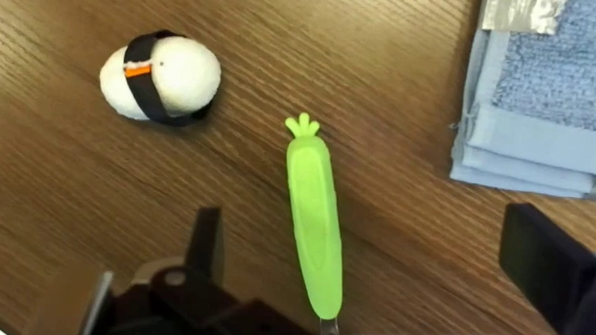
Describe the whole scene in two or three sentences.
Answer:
A slim bright green object with a small leafy-looking tip lies on a brown wooden surface. A white rounded item with a black band sits to the upper left, and a folded light blue cloth is at the upper right. Dark gripper parts show at the lower edges of the view.
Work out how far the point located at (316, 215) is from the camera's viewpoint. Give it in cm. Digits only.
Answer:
24.0
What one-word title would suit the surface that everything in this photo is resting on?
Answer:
Wood
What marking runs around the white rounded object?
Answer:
A black band wraps around it, with a small orange patch on it.
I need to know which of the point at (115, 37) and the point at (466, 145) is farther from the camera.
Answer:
point at (115, 37)
